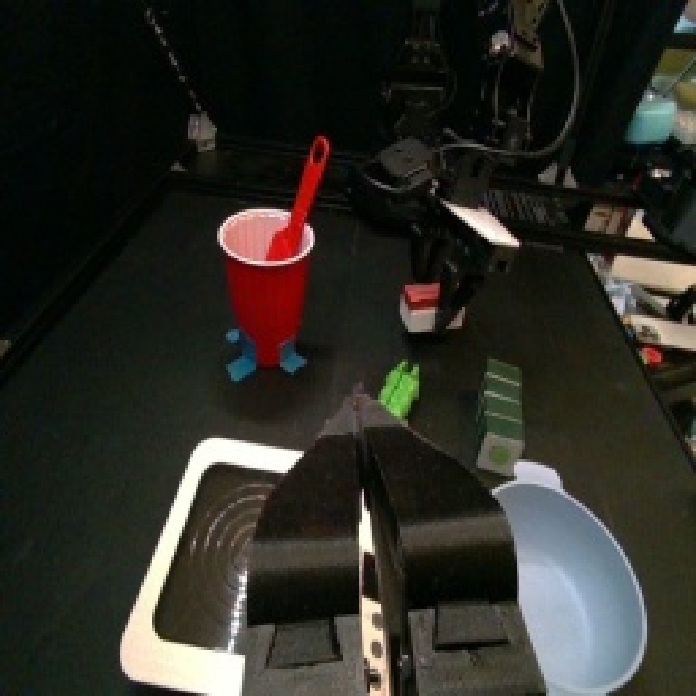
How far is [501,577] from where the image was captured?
0.067 metres

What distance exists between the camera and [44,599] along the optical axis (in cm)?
33.2

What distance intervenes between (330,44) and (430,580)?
973 millimetres

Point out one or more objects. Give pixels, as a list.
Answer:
- red cup (267, 275)

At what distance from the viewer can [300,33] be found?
890 mm

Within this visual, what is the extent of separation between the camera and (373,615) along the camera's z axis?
0.980 ft

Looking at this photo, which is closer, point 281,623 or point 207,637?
point 281,623

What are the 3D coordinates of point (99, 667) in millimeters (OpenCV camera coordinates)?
(-181, 172, 305)

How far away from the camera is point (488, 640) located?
0.206 feet

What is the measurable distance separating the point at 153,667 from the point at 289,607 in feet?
0.938

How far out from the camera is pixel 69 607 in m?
0.329

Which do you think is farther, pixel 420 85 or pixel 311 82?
pixel 311 82

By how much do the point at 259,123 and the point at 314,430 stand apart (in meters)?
0.722

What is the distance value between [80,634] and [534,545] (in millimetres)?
370

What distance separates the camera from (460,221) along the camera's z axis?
0.453m

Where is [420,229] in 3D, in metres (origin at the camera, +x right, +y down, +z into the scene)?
(0.086, -0.111, 0.517)

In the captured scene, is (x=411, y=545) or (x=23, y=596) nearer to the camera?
(x=411, y=545)

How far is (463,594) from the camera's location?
6.7 centimetres
